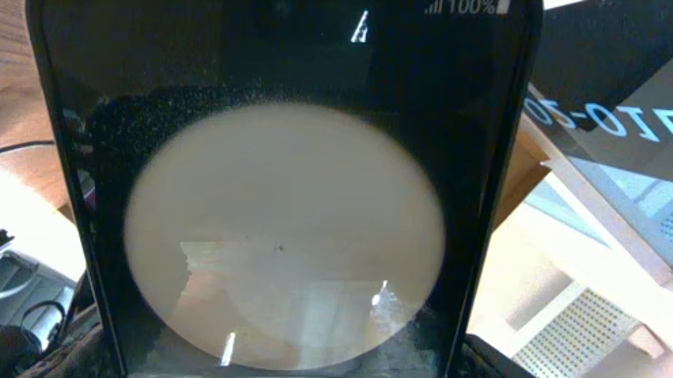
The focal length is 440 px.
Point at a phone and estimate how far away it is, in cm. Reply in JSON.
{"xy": [283, 90], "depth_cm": 6.5}
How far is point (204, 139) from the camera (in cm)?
6.8
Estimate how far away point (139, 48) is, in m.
0.062
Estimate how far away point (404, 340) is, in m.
0.086
